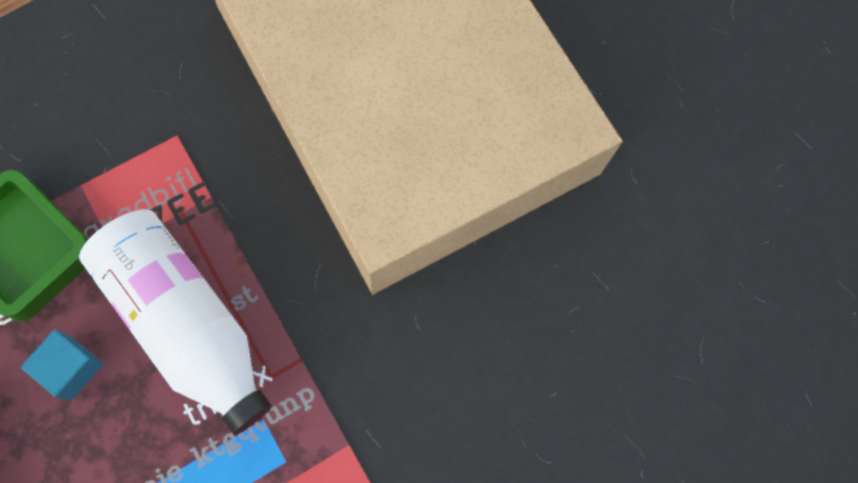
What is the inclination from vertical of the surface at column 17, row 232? 90°.
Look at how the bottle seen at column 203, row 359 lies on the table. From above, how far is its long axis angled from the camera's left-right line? 51°.
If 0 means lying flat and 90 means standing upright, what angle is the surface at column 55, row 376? 0°.
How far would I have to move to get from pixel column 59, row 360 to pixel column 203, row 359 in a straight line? 10.1 cm.
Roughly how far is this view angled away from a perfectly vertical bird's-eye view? 15°.
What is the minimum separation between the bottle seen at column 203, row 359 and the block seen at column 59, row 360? 3.1 cm.
